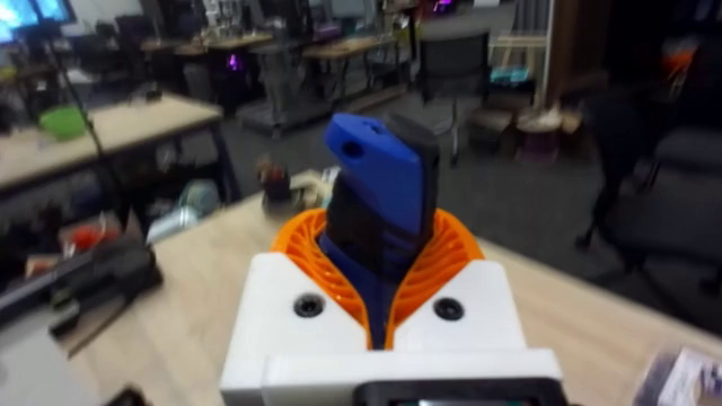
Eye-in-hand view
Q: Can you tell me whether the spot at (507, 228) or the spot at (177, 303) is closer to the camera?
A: Closer: the spot at (177, 303)
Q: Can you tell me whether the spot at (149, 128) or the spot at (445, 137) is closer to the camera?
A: Closer: the spot at (149, 128)
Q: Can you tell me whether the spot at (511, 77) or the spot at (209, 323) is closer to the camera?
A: Closer: the spot at (209, 323)
